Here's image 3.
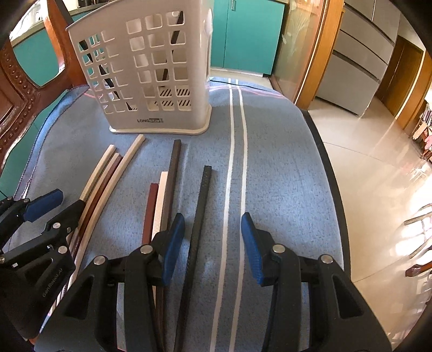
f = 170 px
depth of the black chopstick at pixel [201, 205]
12.9cm

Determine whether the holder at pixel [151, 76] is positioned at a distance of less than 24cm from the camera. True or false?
true

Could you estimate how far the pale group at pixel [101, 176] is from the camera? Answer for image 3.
13.8cm

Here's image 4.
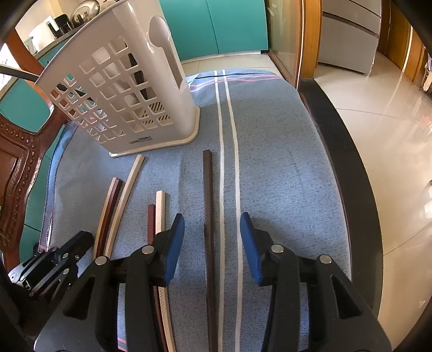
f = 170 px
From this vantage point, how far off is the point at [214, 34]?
96.1cm

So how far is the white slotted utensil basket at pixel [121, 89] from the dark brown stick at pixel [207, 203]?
12.3cm

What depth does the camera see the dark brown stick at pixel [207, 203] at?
13.5cm

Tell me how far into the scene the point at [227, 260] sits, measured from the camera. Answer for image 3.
10.5cm

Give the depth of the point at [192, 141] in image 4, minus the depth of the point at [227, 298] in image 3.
8.2cm

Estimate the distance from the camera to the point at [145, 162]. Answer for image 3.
15.5cm

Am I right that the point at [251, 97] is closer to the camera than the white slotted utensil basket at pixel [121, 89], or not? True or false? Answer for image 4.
false

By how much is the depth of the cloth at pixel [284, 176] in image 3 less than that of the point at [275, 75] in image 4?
6.4cm

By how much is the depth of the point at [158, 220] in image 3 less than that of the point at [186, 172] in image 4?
3.6cm

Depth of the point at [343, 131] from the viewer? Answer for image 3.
94.8cm

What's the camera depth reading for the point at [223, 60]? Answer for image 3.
116.0cm

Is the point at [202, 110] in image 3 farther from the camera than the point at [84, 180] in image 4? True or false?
false

